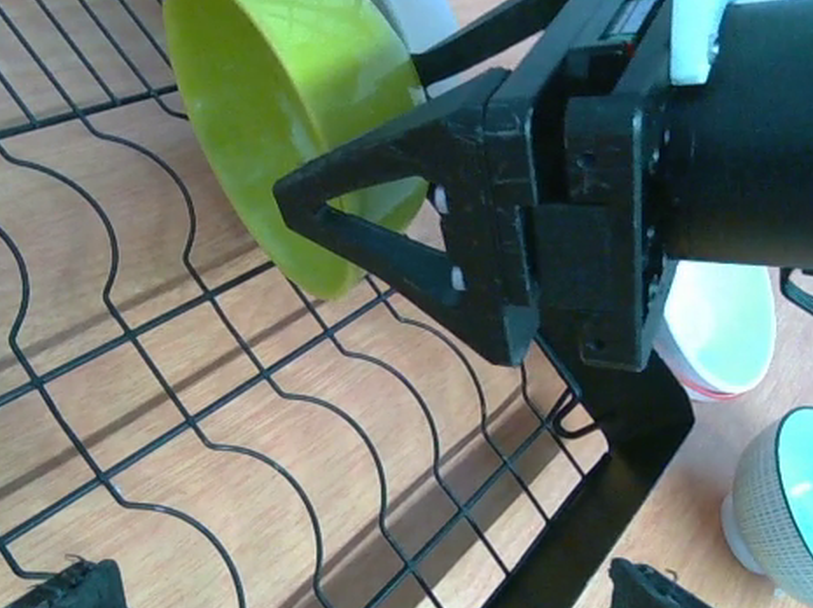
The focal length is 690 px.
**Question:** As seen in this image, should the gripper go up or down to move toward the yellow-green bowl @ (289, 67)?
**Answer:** up

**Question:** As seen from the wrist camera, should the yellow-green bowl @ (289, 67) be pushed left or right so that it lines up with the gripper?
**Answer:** right

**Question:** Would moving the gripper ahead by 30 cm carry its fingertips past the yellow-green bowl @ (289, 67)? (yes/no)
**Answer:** yes

